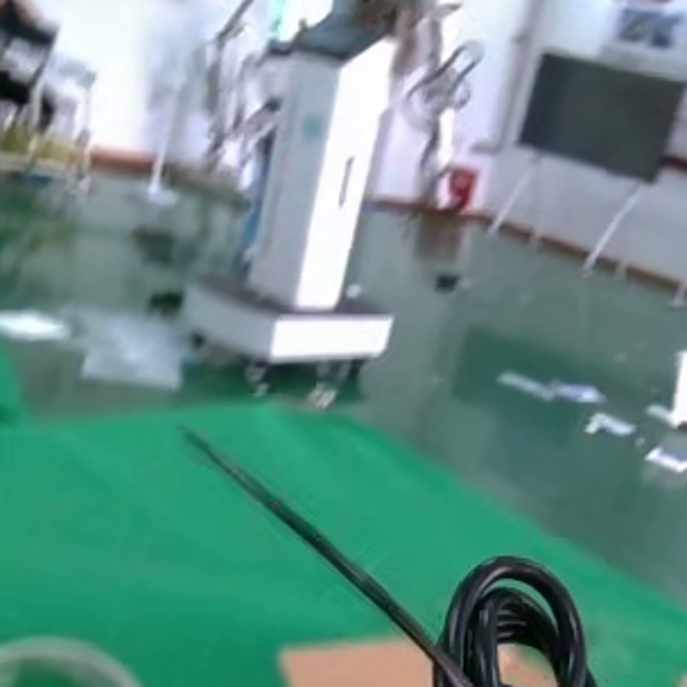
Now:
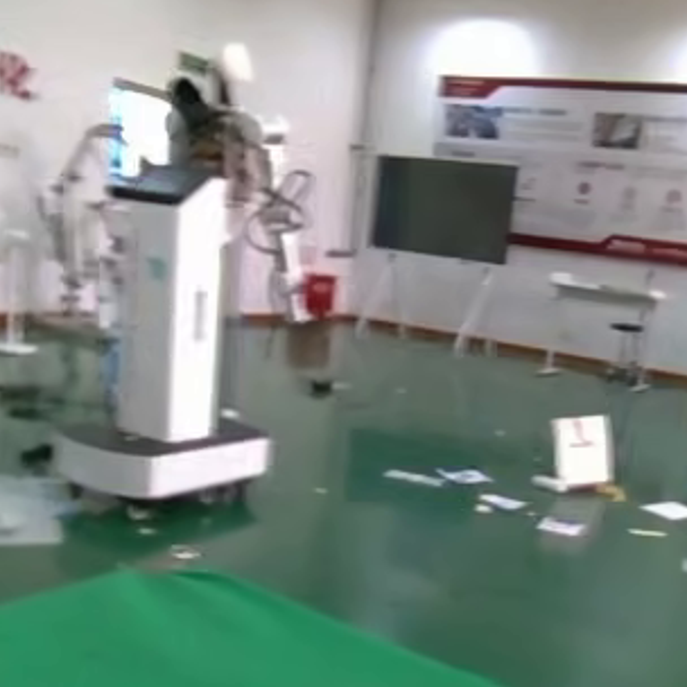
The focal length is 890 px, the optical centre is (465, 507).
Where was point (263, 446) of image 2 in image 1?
[387, 327]
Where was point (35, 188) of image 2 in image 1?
[197, 38]
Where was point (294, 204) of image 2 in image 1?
[462, 79]
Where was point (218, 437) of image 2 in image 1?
[344, 310]
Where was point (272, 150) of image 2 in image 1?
[445, 21]
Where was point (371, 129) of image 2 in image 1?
[539, 22]
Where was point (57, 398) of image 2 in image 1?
[189, 251]
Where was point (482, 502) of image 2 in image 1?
[592, 422]
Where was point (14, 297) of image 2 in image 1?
[162, 144]
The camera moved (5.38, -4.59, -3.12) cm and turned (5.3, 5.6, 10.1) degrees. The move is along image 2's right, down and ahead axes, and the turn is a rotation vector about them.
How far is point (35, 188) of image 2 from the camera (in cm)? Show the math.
Same point in image 1: (197, 38)
Lens distortion: small
Without the rotation = (197, 38) rotated by (-5.3, -5.6, -10.1) degrees = (41, 183)
Parallax in x = 41 - 35 = 6 px, too small to triangulate
Estimated depth ≈ 574.6 cm
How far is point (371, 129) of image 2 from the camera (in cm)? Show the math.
Same point in image 1: (539, 22)
Lens distortion: small
Without the rotation = (539, 22) rotated by (-5.3, -5.6, -10.1) degrees = (376, 125)
Parallax in x = 376 - 371 = 5 px, too small to triangulate
Estimated depth ≈ 764.0 cm
